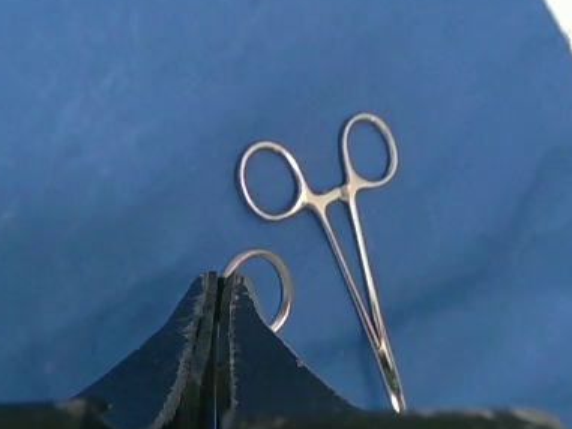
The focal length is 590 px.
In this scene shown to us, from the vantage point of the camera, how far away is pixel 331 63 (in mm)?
214

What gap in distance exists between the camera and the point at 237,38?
19.7 centimetres

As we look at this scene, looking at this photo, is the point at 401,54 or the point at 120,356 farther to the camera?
the point at 401,54

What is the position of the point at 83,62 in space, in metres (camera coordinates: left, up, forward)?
(0.063, 0.047, 0.175)

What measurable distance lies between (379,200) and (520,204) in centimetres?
7.2

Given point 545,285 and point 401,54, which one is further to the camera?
point 545,285

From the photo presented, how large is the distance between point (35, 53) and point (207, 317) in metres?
0.11

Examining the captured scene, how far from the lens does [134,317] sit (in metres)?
0.18

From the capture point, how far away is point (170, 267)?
0.620ft

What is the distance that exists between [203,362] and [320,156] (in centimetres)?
13.1

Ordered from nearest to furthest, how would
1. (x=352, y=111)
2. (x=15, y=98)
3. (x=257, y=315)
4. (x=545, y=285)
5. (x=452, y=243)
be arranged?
(x=257, y=315)
(x=15, y=98)
(x=352, y=111)
(x=452, y=243)
(x=545, y=285)

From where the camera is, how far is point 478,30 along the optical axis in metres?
0.24

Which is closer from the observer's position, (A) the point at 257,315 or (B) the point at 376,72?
(A) the point at 257,315

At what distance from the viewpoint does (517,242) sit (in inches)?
10.01

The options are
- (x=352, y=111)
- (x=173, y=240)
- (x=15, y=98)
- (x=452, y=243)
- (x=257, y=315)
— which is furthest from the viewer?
(x=452, y=243)

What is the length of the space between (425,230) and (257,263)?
7.2cm

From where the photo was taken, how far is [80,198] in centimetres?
17.6

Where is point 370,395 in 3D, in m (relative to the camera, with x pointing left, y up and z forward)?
(-0.031, -0.067, 0.223)

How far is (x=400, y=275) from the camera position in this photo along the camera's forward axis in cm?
22.7

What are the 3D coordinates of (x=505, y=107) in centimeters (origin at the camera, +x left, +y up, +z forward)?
(-9.2, 4.5, 24.9)

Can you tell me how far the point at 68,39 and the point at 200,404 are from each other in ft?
0.45

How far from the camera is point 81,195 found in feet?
0.58

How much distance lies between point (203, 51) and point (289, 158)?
0.05m
